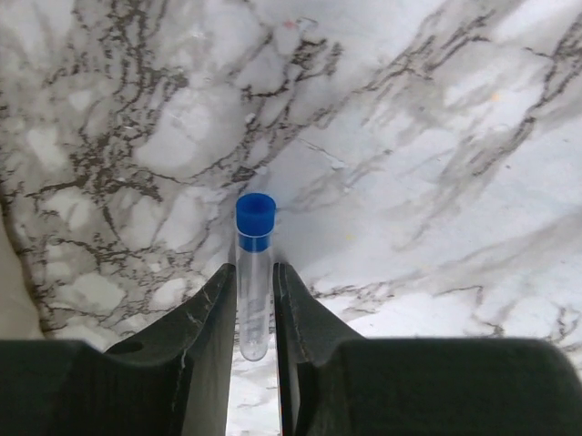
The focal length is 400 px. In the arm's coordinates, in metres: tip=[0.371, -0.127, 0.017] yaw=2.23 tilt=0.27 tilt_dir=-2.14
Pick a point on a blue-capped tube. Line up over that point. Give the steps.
Blue-capped tube: at (255, 205)
Going straight down, the gripper lands at: (257, 273)
Gap right in the image ≈ 0.001 m
Gap up in the image ≈ 0.034 m
Image right, in the arm's axes = (cos(yaw), sin(yaw)) = (cos(2.23), sin(2.23)) = (-0.612, 0.790)
Image up, in the arm's axes = (-sin(yaw), cos(yaw)) = (-0.790, -0.612)
Move = gap right × image right + gap up × image up = 0.001 × (-0.612, 0.790) + 0.034 × (-0.790, -0.612) = (-0.027, -0.020) m
New position = tip + move = (0.371, -0.127) + (-0.027, -0.020) = (0.344, -0.147) m
Distance to move = √((-0.027)² + (-0.020)²) = 0.034 m
Lined up before moving (within 0.02 m)? 0.034 ≥ 0.02, so no
